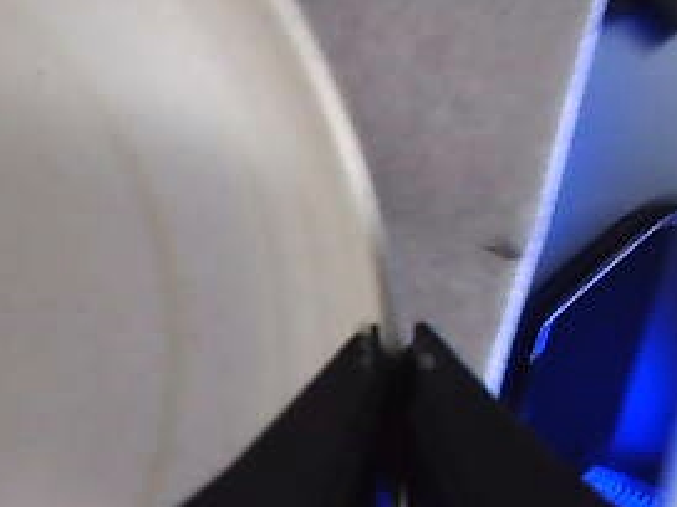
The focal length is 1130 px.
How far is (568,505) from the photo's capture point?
9.0 cm

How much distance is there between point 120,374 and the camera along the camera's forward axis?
0.540 ft

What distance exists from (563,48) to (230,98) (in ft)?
0.54

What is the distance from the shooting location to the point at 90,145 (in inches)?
6.27

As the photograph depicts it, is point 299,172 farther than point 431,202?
No

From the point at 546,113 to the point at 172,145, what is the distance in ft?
0.52

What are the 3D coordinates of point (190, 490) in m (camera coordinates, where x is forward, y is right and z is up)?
(0.168, -0.021, -0.034)

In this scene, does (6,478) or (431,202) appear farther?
(431,202)

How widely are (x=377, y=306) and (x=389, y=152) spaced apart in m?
0.16

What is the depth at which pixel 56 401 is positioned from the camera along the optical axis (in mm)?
167

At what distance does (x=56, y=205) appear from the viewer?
0.16 meters

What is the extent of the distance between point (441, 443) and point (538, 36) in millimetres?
212

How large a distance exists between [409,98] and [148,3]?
0.498 ft

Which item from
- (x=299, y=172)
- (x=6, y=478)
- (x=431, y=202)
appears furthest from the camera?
(x=431, y=202)

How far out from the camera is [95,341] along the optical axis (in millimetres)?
165

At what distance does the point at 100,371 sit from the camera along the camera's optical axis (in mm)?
165

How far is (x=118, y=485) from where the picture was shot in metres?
0.17

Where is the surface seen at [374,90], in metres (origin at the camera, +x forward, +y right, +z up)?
(0.297, 0.010, 0.043)

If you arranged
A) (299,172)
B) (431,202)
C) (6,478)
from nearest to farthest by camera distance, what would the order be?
(299,172), (6,478), (431,202)

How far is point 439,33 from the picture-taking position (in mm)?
297

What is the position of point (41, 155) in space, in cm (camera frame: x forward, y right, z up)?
(16.1, -4.2, 1.4)
